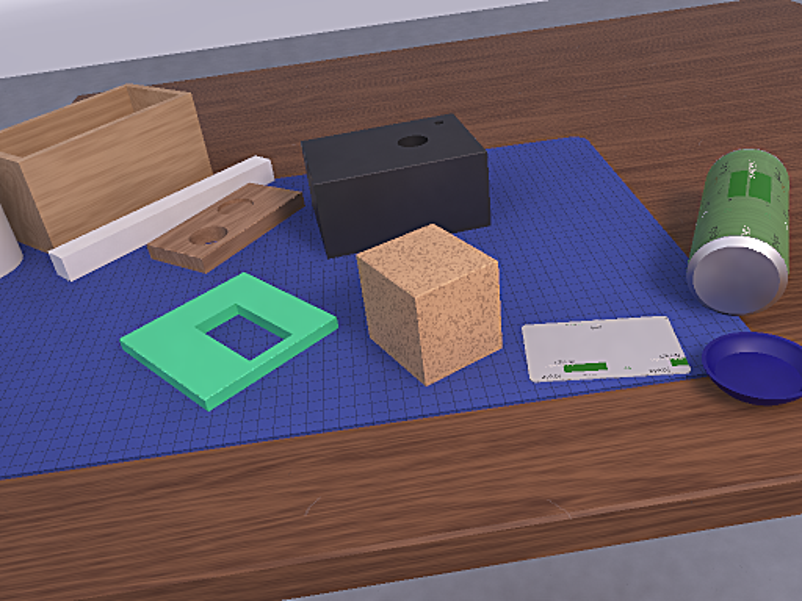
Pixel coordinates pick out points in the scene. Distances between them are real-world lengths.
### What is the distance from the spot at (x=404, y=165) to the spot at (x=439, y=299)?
16.9 cm.

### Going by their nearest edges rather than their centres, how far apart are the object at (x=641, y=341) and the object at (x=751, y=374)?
0.9 cm.

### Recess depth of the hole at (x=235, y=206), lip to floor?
0.4 cm.

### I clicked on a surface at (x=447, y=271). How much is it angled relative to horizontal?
1 deg.

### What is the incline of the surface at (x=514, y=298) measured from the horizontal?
0 deg.

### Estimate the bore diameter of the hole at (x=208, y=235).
3.0 cm.

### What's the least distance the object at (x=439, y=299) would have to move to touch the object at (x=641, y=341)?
1.3 cm.

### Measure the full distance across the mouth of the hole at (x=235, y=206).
3.0 cm.

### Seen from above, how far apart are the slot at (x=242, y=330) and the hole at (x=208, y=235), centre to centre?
13.9 cm.

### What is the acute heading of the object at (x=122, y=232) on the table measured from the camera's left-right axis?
49 deg.

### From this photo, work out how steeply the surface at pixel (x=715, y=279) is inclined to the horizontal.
90 deg.

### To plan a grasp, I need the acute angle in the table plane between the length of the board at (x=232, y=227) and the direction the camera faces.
36 deg.

